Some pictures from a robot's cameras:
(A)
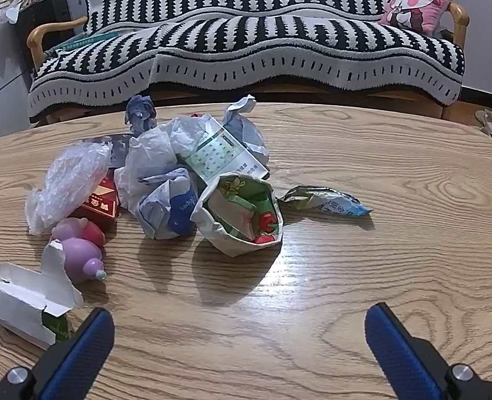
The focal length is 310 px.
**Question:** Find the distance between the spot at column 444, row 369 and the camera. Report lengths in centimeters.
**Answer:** 6.4 centimetres.

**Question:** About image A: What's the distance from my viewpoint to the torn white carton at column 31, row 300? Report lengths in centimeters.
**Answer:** 19.4 centimetres.

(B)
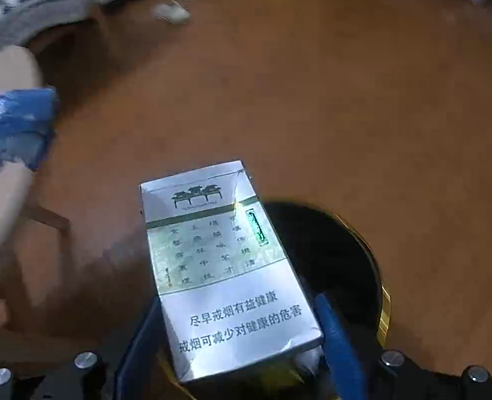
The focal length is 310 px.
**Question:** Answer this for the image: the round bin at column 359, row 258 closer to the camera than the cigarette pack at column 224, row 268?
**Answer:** No.

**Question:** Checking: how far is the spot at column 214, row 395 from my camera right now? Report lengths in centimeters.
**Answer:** 28.5 centimetres.

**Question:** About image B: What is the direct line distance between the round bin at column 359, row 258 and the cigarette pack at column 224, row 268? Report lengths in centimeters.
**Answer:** 22.7 centimetres.

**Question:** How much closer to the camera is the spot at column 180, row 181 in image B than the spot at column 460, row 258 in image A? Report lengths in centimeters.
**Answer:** 8.7 centimetres.

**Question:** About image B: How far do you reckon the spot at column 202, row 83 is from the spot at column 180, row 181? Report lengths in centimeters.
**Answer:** 83.7 centimetres.

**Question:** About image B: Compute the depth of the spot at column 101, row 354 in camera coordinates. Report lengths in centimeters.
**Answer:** 7.6 centimetres.

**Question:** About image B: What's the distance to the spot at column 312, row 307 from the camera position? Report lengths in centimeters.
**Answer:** 11.1 centimetres.

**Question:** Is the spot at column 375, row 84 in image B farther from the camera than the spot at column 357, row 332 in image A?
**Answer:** Yes.

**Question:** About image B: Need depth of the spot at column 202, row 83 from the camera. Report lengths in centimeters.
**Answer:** 91.1 centimetres.

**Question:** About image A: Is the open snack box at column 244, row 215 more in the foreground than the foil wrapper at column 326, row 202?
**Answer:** Yes.

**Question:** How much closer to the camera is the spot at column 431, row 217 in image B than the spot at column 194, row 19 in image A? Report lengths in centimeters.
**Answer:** 62.0 centimetres.

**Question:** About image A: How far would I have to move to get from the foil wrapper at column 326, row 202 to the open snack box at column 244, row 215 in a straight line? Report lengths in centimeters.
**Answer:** 9.3 centimetres.

